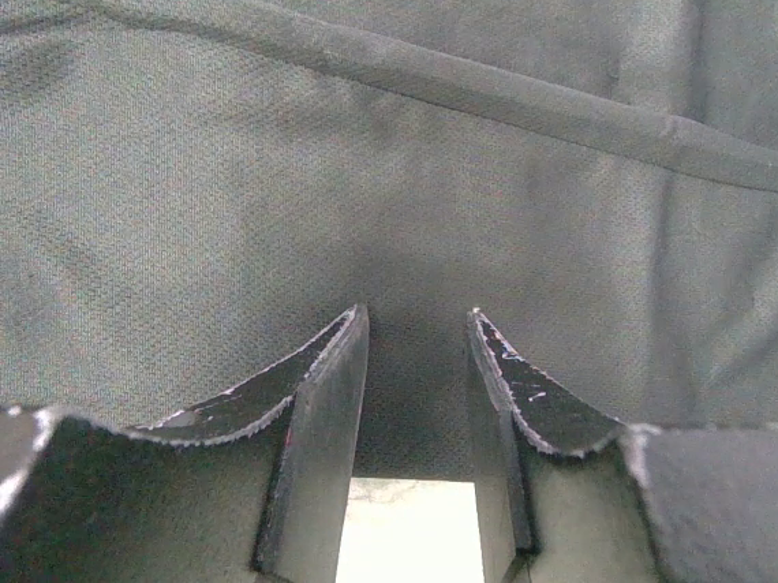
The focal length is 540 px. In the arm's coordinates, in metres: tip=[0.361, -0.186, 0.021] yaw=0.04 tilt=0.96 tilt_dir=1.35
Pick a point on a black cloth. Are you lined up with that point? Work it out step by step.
Black cloth: at (437, 133)
Spot straight below the gripper: (404, 319)
Offset right in the picture ≈ 0.009 m
Offset up in the picture ≈ 0.056 m
Picture right, in the arm's axes = (cos(yaw), sin(yaw)) = (cos(0.04), sin(0.04)) = (0.999, 0.040)
Picture up, in the arm's axes = (-sin(yaw), cos(yaw)) = (-0.040, 0.999)
Move = offset right × picture right + offset up × picture up = 0.009 × (0.999, 0.040) + 0.056 × (-0.040, 0.999) = (0.007, 0.056) m
Target = tip + move = (0.361, -0.186) + (0.007, 0.056) = (0.368, -0.130) m
Length of the move = √(0.007² + 0.056²) = 0.056 m
Lined up (within 0.02 m)? 0.056 ≥ 0.02, so no
